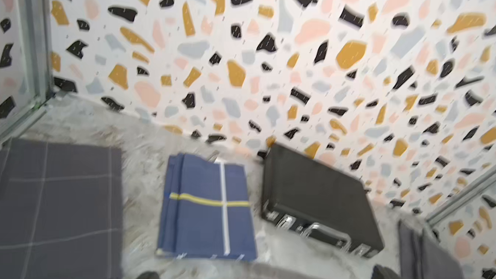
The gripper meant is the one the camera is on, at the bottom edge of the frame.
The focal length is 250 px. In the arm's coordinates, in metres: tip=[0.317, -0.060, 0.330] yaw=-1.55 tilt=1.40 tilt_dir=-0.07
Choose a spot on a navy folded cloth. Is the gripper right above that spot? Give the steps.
Navy folded cloth: at (208, 209)
Going straight down, the gripper lands: below the image
Gap right in the image ≈ 0.035 m
Gap up in the image ≈ 0.244 m
Image right, in the arm's axes = (cos(yaw), sin(yaw)) = (cos(-1.55), sin(-1.55)) = (0.021, -1.000)
Image up, in the arm's axes = (-sin(yaw), cos(yaw)) = (1.000, 0.021)
Move = gap right * image right + gap up * image up = 0.035 * (0.021, -1.000) + 0.244 * (1.000, 0.021) = (0.245, -0.030) m
Goal = tip + move = (0.317, -0.060) + (0.245, -0.030) = (0.562, -0.090) m
Distance to move = sqrt(0.245^2 + (-0.030)^2) = 0.247 m
Lined up (within 0.02 m)? 0.247 >= 0.02, so no
